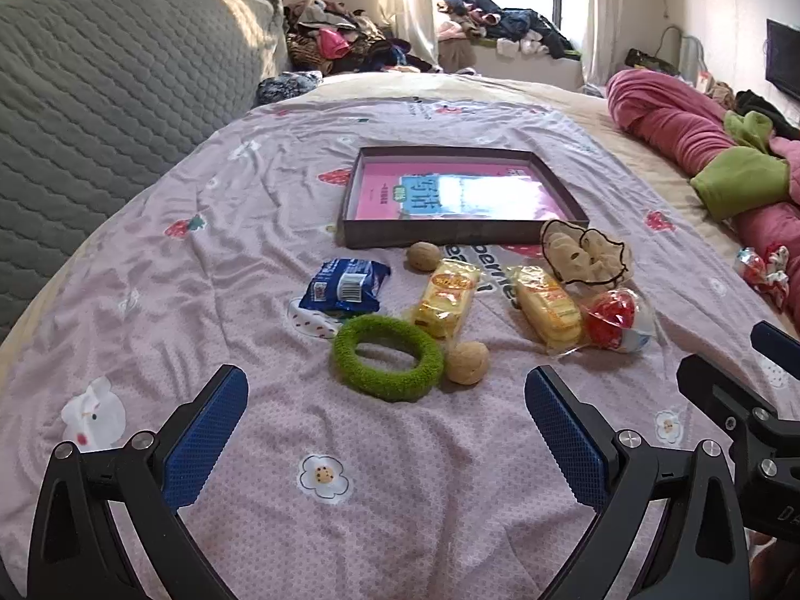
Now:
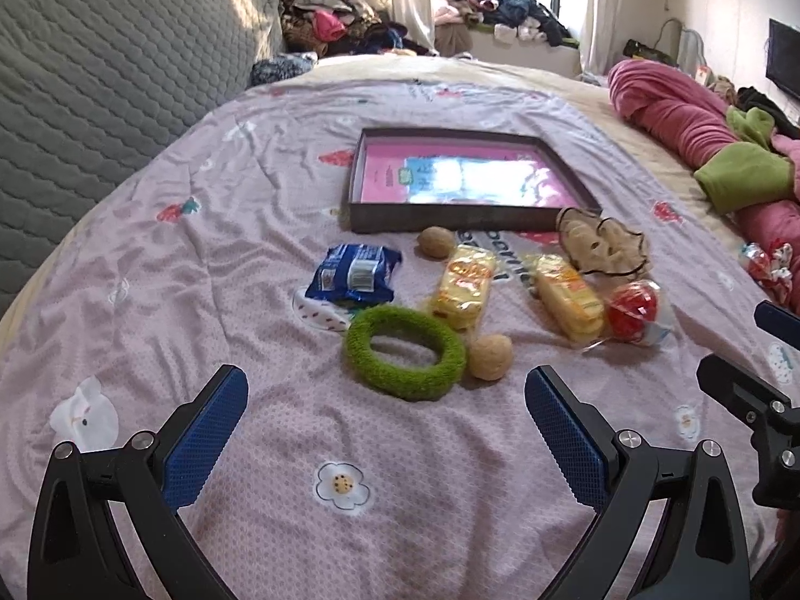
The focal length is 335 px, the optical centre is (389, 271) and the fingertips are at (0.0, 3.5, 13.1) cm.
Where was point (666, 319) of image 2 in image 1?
[645, 326]
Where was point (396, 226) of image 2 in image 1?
[388, 242]
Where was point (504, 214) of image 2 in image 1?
[492, 228]
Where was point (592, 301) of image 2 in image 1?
[569, 309]
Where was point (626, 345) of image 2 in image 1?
[604, 352]
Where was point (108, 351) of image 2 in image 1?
[118, 353]
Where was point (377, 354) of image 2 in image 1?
[362, 359]
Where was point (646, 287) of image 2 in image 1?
[624, 295]
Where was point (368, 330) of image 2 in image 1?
[354, 336]
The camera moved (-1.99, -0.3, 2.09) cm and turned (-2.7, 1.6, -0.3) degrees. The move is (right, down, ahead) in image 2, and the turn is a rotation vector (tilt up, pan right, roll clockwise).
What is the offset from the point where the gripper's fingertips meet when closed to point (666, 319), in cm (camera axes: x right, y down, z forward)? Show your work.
In image 1: (645, 326)
Lens distortion: too large to triangulate
Depth by eye ≈ 19.4 cm
Right of the camera ≈ 21.8 cm
Down from the camera ≈ 3.8 cm
Offset = (right, down, depth) − fingertips = (21.8, 3.8, 19.4) − (0.0, 3.5, 13.1) = (21.8, 0.3, 6.3) cm
Between the fingers? no
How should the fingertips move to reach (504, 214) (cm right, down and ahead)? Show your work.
In image 1: (492, 228)
Lens distortion: too large to triangulate
Depth by eye ≈ 34.3 cm
Right of the camera ≈ 12.4 cm
Down from the camera ≈ -6.1 cm
Offset = (right, down, depth) − fingertips = (12.4, -6.1, 34.3) − (0.0, 3.5, 13.1) = (12.4, -9.6, 21.2) cm
Between the fingers? no
